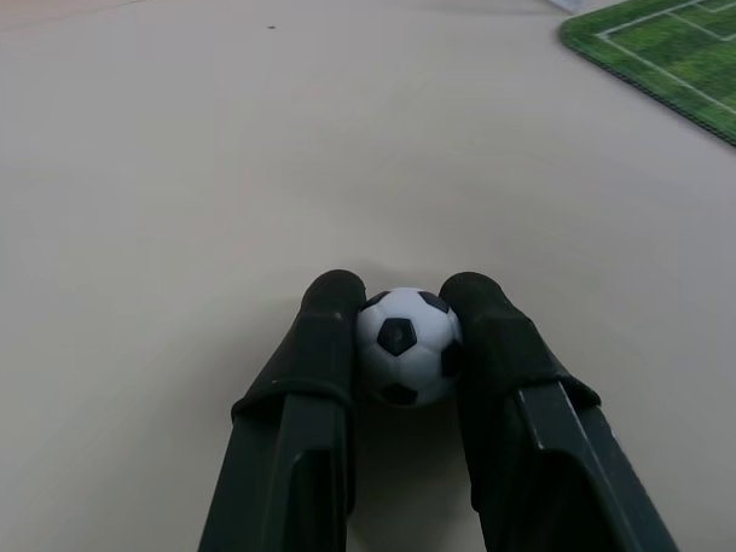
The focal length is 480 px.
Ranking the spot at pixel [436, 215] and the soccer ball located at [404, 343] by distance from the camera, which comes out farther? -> the spot at pixel [436, 215]
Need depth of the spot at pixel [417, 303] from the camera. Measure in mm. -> 81mm
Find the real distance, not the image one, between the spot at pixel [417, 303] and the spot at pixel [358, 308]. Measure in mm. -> 10mm
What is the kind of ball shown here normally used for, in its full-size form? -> It is normally used for playing soccer, where players kick it to score goals.
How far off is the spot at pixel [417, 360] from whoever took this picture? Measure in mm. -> 76mm
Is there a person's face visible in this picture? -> No, there is no face visible in the picture.
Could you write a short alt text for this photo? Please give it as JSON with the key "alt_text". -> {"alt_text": "A small black and white ball held between two dark gripper fingers above a pale surface, with part of a green mat in the corner."}
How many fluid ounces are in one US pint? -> 16 US fluid ounces
